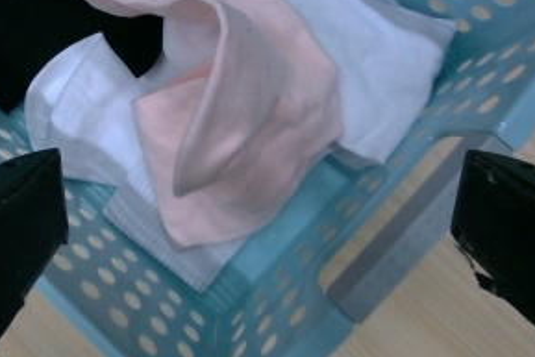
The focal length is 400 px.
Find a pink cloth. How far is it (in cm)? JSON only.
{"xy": [239, 124], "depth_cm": 14.1}
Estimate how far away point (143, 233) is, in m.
0.21
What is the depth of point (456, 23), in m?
0.20
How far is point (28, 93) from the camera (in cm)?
21.6
